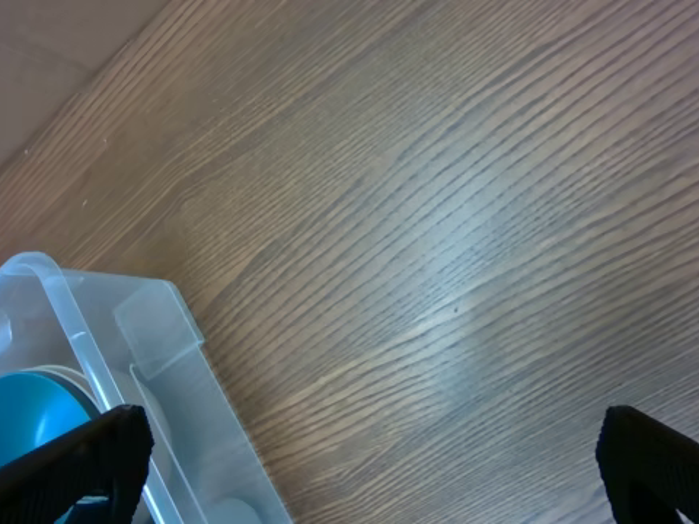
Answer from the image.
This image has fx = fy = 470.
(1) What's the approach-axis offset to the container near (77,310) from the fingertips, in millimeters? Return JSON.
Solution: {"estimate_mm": 188}
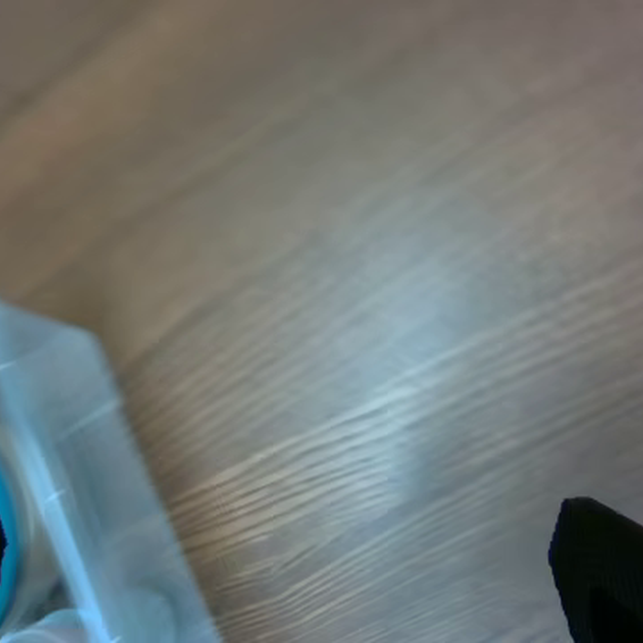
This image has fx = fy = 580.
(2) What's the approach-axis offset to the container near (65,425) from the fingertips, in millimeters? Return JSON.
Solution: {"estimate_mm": 310}
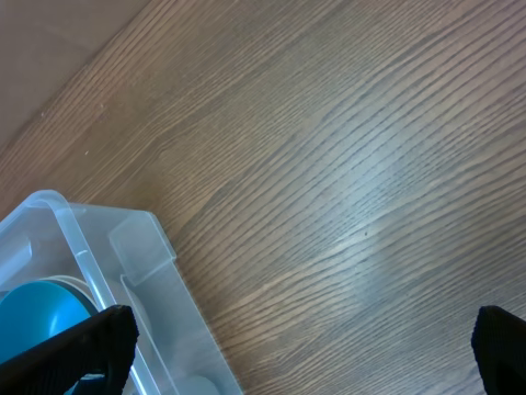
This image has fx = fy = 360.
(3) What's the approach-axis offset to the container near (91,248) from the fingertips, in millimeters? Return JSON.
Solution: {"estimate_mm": 183}
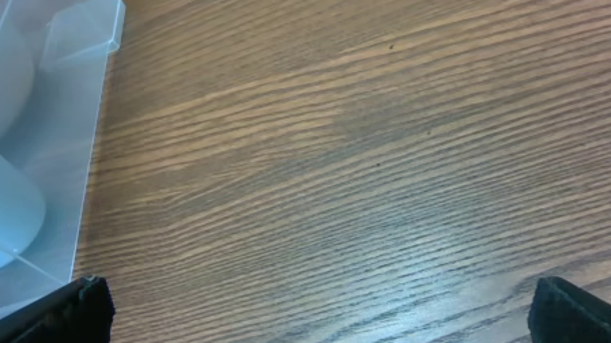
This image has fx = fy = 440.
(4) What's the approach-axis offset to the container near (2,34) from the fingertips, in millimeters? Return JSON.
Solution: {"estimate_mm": 163}
